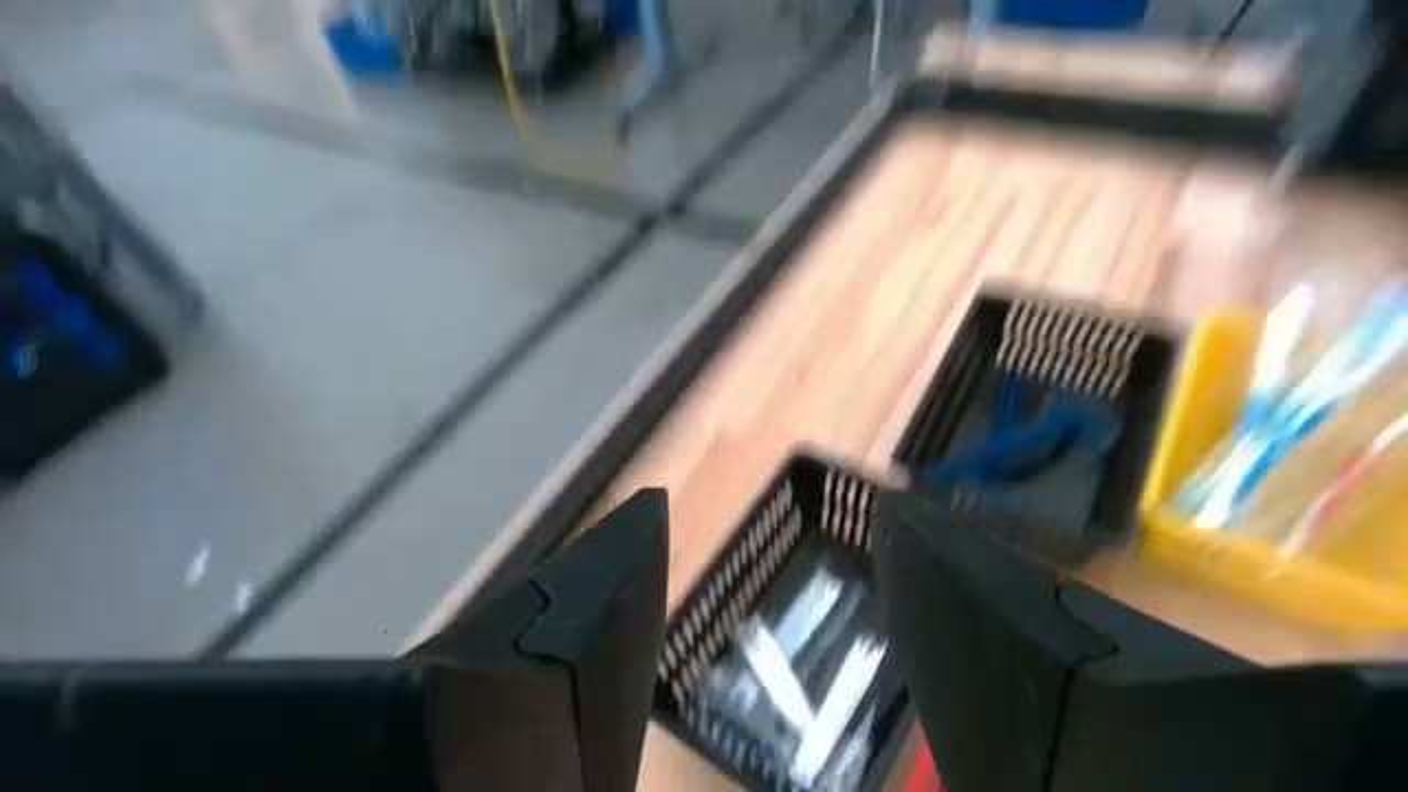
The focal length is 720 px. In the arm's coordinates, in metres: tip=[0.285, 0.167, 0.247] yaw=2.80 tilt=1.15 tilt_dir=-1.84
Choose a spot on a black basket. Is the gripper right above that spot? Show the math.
Black basket: pixel (808, 518)
Where the gripper would land: below the picture
Offset right in the picture ≈ 0.005 m
Offset up in the picture ≈ 0.176 m
Picture right, in the arm's axes = (cos(yaw), sin(yaw)) = (cos(2.80), sin(2.80)) = (-0.942, 0.335)
Picture up, in the arm's axes = (-sin(yaw), cos(yaw)) = (-0.335, -0.942)
Move = offset right × picture right + offset up × picture up = 0.005 × (-0.942, 0.335) + 0.176 × (-0.335, -0.942) = (-0.064, -0.164) m
Goal = tip + move = (0.285, 0.167) + (-0.064, -0.164) = (0.221, 0.003) m
Distance to move = √((-0.064)² + (-0.164)²) = 0.176 m
Lined up (within 0.02 m)? 0.176 ≥ 0.02, so no
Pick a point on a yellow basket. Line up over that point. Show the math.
Yellow basket: pixel (1323, 590)
Where the gripper would land: below the picture
Offset right in the picture ≈ 0.223 m
Offset up in the picture ≈ 0.097 m
Picture right, in the arm's axes = (cos(yaw), sin(yaw)) = (cos(2.80), sin(2.80)) = (-0.942, 0.335)
Picture up, in the arm's axes = (-sin(yaw), cos(yaw)) = (-0.335, -0.942)
Move = offset right × picture right + offset up × picture up = 0.223 × (-0.942, 0.335) + 0.097 × (-0.335, -0.942) = (-0.243, -0.017) m
Goal = tip + move = (0.285, 0.167) + (-0.243, -0.017) = (0.042, 0.150) m
Distance to move = √((-0.243)² + (-0.017)²) = 0.244 m
Lined up before the move (within 0.02 m)? 0.244 ≥ 0.02, so no
